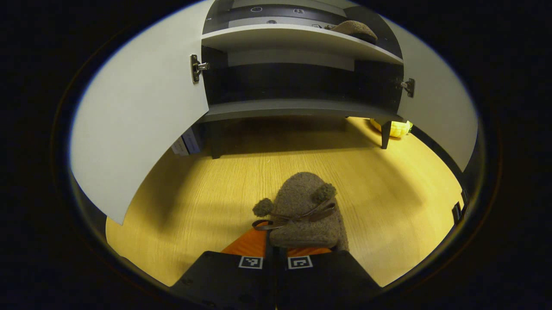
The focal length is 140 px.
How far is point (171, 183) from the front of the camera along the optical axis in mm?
234

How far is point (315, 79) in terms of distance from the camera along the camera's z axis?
409 mm

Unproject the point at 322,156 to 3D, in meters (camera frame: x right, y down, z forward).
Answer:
(0.104, 0.001, 0.297)

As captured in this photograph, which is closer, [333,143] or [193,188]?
[193,188]

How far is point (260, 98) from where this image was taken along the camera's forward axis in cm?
28.5

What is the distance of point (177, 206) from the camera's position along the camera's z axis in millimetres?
188

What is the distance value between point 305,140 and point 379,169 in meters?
0.210

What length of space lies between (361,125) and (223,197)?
1.703 feet

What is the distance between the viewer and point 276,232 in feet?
0.326

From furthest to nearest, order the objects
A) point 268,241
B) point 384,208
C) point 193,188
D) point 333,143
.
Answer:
point 333,143
point 193,188
point 384,208
point 268,241

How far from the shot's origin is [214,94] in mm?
284

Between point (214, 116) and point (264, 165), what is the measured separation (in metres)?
0.147

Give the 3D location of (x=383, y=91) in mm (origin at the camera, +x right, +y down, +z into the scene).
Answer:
(307, -209, 258)

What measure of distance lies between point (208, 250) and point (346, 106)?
385 millimetres

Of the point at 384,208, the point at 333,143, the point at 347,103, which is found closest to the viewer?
the point at 384,208

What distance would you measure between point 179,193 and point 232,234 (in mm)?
145

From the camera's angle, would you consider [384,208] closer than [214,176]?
Yes

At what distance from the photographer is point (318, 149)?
1.047ft

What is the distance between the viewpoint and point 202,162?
289mm

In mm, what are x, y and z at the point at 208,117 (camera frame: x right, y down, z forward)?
(-118, -78, 210)

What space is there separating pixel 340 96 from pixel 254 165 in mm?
324

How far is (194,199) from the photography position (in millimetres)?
206

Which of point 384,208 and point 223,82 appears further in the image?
point 223,82
